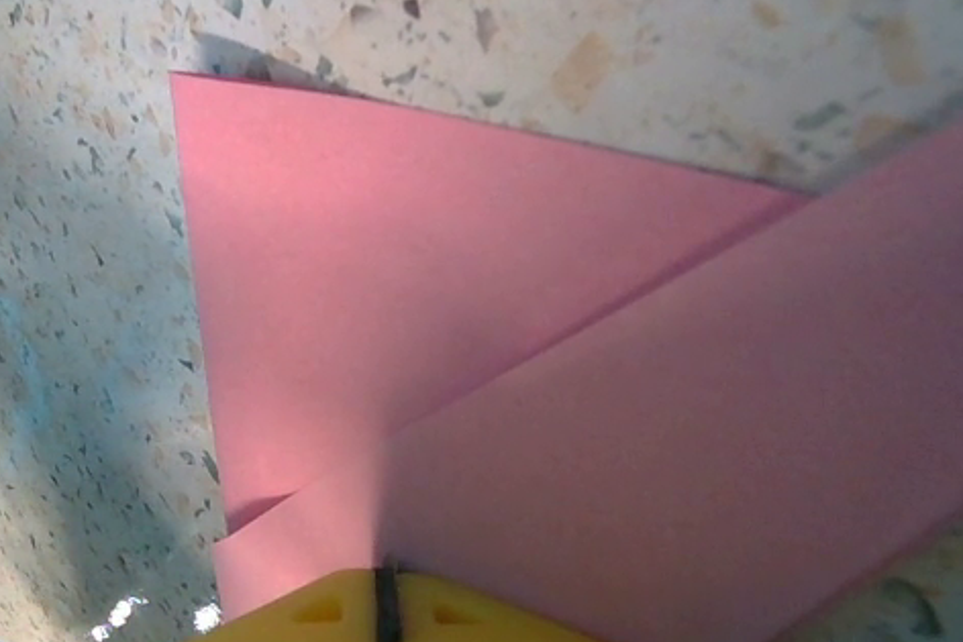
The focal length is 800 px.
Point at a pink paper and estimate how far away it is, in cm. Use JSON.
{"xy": [672, 484], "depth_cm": 6.2}
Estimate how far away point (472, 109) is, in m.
0.064
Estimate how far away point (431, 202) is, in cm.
6.9
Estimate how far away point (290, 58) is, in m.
0.075
